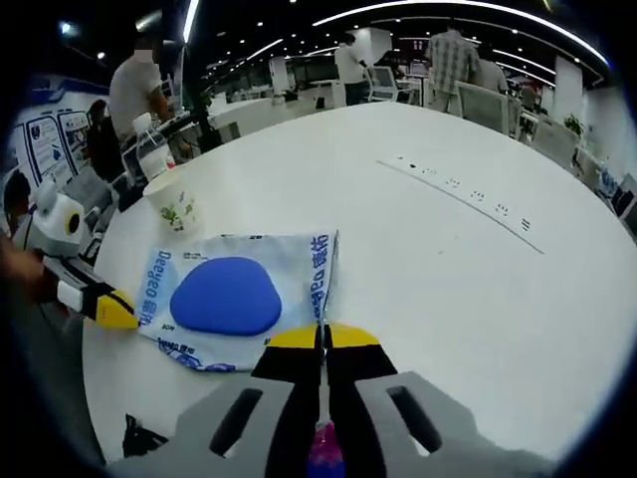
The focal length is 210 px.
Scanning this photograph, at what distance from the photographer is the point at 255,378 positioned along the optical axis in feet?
0.197

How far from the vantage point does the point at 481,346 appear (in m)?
0.107

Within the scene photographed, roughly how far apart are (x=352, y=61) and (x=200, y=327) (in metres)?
3.807

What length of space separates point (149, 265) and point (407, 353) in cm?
26.0

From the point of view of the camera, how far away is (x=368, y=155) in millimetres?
350

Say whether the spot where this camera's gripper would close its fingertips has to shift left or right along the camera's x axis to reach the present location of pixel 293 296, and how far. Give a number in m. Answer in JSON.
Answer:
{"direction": "left", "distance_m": 0.034}

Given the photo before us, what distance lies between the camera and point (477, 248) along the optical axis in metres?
0.173

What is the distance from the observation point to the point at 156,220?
299 millimetres

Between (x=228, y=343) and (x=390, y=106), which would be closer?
(x=228, y=343)

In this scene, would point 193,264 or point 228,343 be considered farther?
point 193,264

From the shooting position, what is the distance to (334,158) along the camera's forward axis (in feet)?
1.163

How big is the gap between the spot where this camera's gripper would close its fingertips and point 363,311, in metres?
0.030

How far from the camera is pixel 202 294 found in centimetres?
16.0

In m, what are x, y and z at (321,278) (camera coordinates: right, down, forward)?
(-0.001, 0.033, 0.157)

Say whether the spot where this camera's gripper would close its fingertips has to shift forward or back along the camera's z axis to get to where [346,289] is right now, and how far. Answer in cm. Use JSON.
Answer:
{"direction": "forward", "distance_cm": 3.8}

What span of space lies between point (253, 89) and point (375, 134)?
19.021ft

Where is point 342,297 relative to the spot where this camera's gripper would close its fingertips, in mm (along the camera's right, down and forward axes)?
(5, -6, 34)

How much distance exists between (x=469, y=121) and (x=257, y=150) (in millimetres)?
761

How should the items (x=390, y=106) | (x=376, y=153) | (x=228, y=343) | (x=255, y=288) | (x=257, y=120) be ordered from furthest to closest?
(x=257, y=120) > (x=390, y=106) > (x=376, y=153) > (x=255, y=288) > (x=228, y=343)

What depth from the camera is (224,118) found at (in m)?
1.559

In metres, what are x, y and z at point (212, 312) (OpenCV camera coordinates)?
(-0.091, 0.063, 0.148)

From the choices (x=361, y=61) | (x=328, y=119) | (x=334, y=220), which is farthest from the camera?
(x=361, y=61)

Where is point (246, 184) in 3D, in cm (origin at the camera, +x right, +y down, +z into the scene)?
(-12.7, -8.4, 32.7)

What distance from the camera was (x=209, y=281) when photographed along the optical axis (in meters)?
0.169

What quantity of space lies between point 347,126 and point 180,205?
1.491 feet

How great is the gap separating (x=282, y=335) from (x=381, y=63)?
3.163 metres

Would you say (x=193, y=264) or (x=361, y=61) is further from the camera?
(x=361, y=61)
